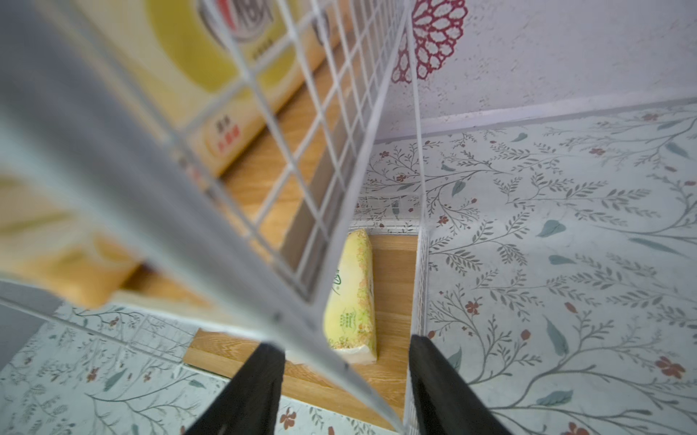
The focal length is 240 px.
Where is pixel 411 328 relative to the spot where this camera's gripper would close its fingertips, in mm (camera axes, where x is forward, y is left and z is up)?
(140, -64, -53)

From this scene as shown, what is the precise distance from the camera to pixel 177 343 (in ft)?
1.129

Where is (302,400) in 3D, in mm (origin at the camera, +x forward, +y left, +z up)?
(244, 43, -175)

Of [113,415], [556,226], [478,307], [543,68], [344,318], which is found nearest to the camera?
[344,318]

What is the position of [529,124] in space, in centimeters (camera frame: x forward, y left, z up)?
(39.7, -30.1, 13.6)

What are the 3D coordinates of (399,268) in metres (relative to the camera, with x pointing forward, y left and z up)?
(0.299, -0.066, -0.063)

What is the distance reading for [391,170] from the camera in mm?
431

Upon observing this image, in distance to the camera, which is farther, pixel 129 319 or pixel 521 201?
pixel 129 319

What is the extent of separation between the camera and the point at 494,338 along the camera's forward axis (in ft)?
0.774

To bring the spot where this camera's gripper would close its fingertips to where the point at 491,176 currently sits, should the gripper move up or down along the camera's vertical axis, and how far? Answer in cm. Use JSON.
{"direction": "up", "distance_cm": 10.1}

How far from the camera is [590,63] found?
36.6cm

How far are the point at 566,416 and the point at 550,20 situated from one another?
1.469 ft

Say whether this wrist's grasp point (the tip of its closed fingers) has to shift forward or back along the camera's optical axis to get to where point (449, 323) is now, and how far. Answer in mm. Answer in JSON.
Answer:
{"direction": "forward", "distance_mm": 160}

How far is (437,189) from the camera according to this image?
0.372 meters

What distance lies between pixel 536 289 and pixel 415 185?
20.1 cm

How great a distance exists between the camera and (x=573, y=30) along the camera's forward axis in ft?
1.133

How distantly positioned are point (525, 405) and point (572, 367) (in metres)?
0.052

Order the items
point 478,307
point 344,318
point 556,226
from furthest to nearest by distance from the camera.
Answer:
point 556,226 → point 478,307 → point 344,318

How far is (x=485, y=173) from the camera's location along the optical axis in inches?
14.25

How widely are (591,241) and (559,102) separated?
269 millimetres

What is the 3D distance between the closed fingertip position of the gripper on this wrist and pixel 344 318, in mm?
140

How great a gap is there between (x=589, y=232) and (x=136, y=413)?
568 millimetres

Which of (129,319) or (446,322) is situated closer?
(446,322)

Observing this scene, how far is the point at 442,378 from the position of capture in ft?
0.230

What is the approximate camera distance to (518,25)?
0.357 metres

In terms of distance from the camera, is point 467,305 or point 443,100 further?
point 443,100

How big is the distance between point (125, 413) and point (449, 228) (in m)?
0.467
